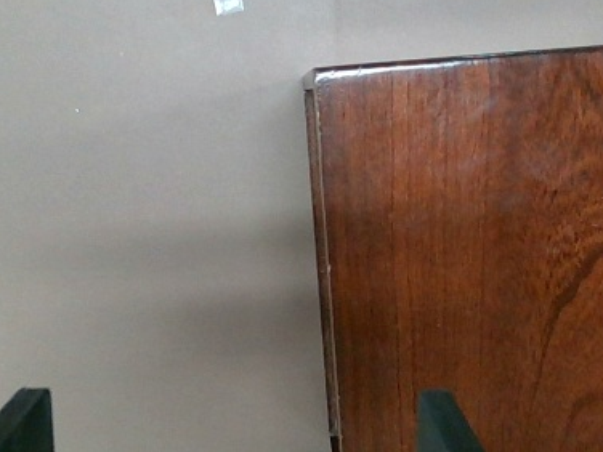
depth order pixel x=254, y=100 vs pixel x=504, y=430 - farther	Pixel x=254, y=100.
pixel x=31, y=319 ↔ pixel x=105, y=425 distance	122 millimetres.
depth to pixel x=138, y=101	531 millimetres.
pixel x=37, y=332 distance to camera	570 millimetres.
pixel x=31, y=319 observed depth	568 millimetres.
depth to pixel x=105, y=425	592 millimetres.
